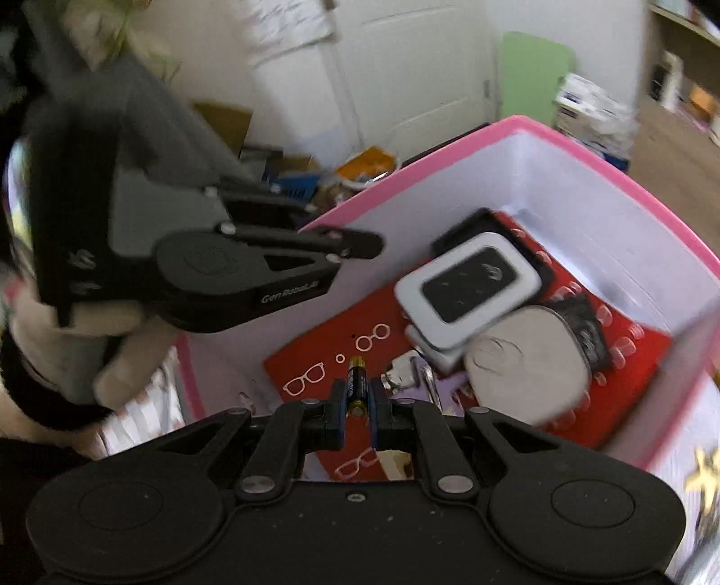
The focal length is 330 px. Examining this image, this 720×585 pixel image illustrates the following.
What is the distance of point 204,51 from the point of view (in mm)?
730

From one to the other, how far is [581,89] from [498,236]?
116.0 cm

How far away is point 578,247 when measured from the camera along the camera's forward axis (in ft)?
0.759

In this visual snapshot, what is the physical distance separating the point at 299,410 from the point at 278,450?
0.071ft

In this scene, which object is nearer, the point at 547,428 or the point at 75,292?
the point at 75,292

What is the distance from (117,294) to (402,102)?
145.4 centimetres

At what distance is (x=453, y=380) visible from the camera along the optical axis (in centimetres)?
21.6

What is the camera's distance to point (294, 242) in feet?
0.501

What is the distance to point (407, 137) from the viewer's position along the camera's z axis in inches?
52.88

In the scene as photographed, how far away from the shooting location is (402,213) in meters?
0.219

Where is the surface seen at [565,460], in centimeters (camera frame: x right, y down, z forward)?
(4.7, 3.2, 5.8)

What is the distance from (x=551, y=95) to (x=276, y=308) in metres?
1.590

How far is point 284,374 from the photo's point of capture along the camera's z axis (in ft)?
0.800

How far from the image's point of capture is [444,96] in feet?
4.166

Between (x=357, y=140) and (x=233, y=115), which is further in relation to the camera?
(x=357, y=140)

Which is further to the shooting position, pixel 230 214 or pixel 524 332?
pixel 524 332

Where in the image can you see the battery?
(357,380)

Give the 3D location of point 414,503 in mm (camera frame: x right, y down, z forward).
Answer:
(11, 35, 53)

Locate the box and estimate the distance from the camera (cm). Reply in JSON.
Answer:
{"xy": [585, 167], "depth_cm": 18.1}
